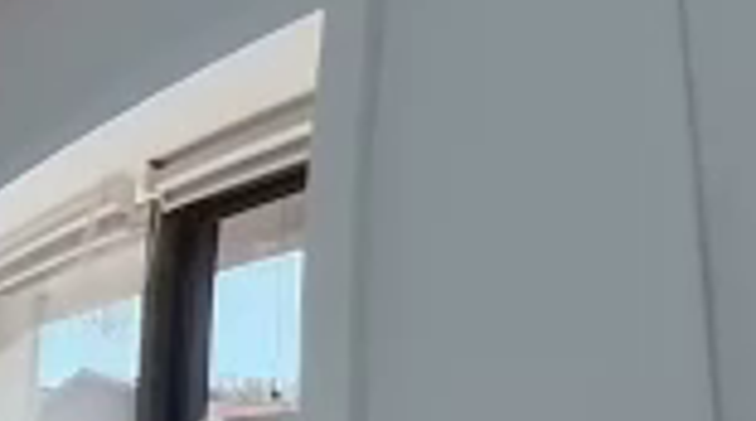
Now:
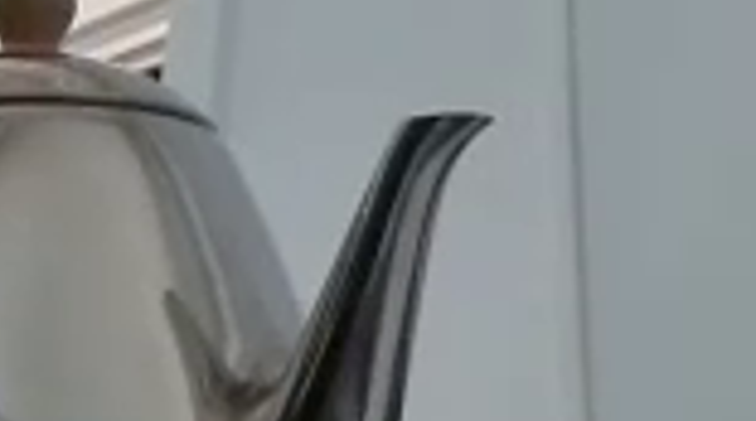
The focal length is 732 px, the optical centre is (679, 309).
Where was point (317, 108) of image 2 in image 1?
[454, 198]
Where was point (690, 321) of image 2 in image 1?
out of view
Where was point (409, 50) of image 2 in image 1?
[537, 147]
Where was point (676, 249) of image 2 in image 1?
out of view
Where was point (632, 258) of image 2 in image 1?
out of view
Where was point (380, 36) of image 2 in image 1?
[513, 131]
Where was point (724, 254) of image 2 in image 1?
out of view
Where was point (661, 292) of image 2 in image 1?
out of view
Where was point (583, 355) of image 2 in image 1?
out of view
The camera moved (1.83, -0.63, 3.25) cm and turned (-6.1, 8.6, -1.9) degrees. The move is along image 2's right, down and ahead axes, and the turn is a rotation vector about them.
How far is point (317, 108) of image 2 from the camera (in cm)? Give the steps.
Same point in image 1: (454, 198)
Lens distortion: too large to triangulate
Estimated depth ≈ 77.2 cm
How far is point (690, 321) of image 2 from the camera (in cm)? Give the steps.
Same point in image 1: out of view, so can't triangulate
Estimated depth ≈ 67.8 cm
